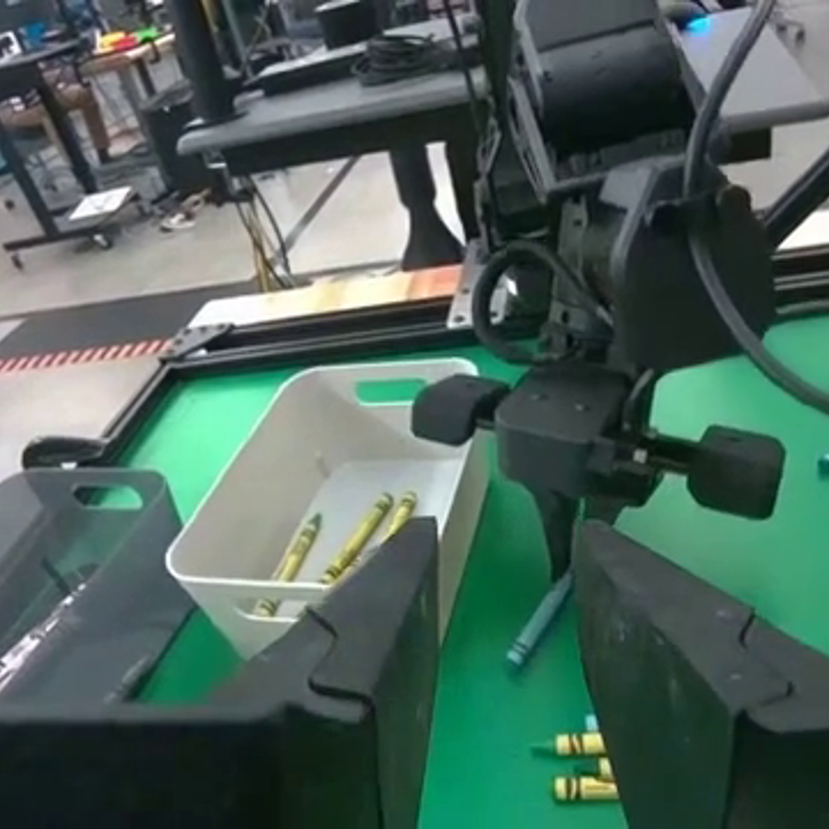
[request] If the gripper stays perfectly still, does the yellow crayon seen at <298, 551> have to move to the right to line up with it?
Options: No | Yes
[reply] Yes
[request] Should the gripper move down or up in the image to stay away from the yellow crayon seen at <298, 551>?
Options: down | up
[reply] up
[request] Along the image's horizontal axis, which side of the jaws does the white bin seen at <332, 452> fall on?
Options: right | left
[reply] left
